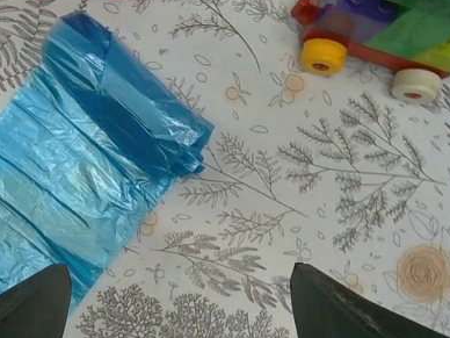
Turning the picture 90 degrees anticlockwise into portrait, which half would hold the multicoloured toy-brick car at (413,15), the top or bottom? top
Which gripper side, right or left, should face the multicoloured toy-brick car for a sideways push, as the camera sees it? right
